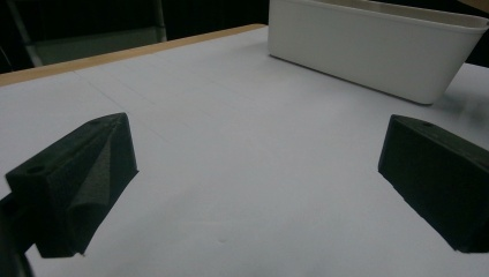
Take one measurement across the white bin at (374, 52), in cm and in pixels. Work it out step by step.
Physical size ≈ 25.5 cm
Edges: (269, 34), (463, 62)
Size in pixels = √((463 - 269)² + (62 - 34)²) = 196 px
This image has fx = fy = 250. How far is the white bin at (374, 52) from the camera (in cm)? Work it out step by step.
Depth = focal length × physical size / size in pixels = 250 × 25.5 / 196 = 32.5 cm
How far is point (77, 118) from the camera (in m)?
0.25
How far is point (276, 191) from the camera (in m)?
0.19
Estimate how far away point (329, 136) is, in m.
0.26
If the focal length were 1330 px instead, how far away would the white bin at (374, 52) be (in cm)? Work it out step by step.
Depth = focal length × physical size / size in pixels = 1330 × 25.5 / 196 = 173.0 cm
